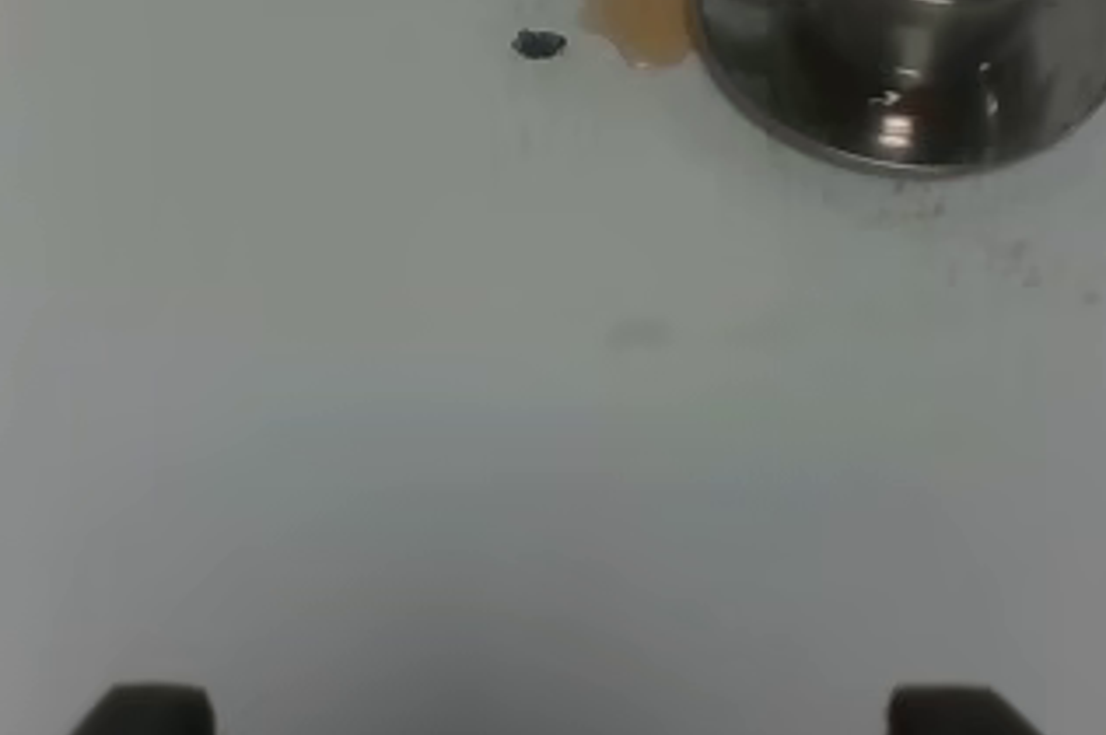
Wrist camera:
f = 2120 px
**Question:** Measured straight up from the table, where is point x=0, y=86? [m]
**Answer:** 0.000 metres.

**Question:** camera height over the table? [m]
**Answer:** 0.346 metres.

